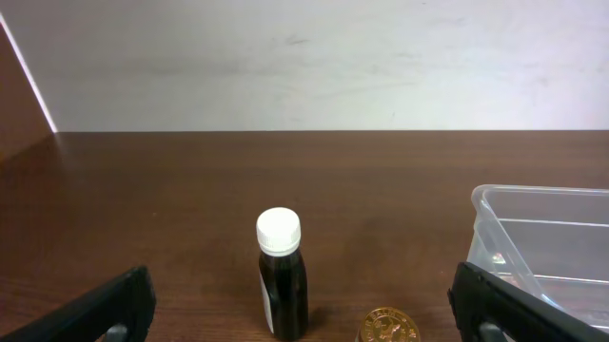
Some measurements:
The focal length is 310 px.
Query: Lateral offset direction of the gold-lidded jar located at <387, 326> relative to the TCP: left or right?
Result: right
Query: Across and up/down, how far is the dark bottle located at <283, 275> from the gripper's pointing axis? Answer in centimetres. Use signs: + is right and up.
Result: -1.5, -8.6
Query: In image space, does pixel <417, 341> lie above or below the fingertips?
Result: Below.
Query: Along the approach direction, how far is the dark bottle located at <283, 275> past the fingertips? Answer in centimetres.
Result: 8.9
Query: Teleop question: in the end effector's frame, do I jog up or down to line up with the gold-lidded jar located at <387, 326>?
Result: down
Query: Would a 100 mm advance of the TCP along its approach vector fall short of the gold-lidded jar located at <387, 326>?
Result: No.
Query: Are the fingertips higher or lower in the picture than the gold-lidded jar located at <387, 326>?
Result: Higher.
